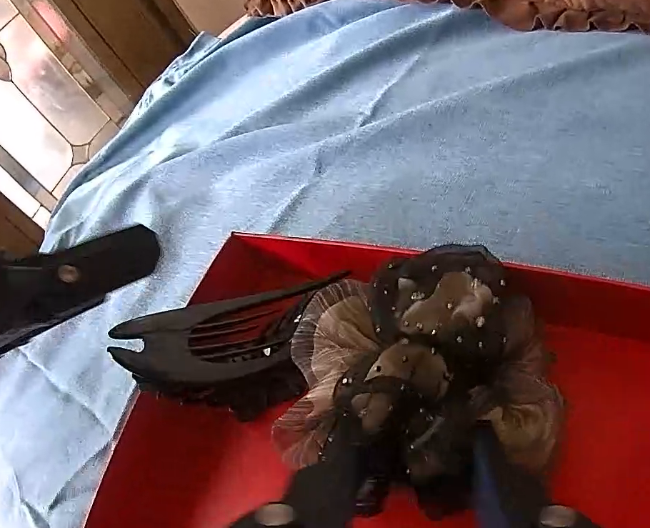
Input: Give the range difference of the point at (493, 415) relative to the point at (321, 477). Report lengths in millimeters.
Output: ~21 mm
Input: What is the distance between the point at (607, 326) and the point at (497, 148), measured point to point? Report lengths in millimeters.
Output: ~124 mm
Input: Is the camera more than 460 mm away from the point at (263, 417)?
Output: no
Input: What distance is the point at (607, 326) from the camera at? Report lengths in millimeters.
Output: ~131 mm
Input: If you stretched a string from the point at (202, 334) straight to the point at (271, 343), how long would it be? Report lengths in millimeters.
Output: ~31 mm
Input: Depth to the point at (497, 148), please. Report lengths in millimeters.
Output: ~221 mm
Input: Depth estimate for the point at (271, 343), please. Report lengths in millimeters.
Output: ~174 mm
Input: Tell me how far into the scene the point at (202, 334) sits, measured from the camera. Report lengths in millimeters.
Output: ~180 mm
